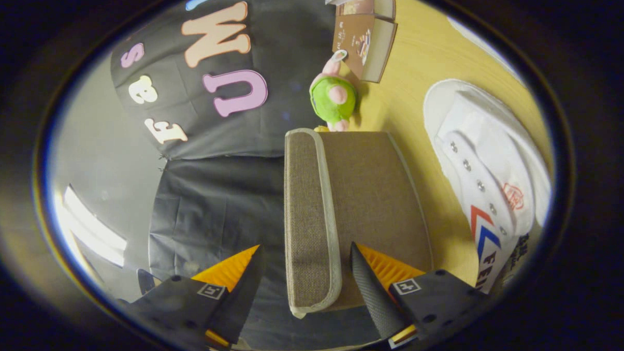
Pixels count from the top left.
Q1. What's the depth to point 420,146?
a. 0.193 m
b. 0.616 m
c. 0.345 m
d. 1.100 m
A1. a

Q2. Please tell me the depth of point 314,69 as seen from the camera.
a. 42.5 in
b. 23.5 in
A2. b

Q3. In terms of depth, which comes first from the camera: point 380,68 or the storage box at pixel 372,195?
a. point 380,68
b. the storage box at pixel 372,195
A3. b

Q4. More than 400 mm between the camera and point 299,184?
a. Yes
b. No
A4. b

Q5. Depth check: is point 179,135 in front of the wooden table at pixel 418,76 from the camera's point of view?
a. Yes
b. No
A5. b

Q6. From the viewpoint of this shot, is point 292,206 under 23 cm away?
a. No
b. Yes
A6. b

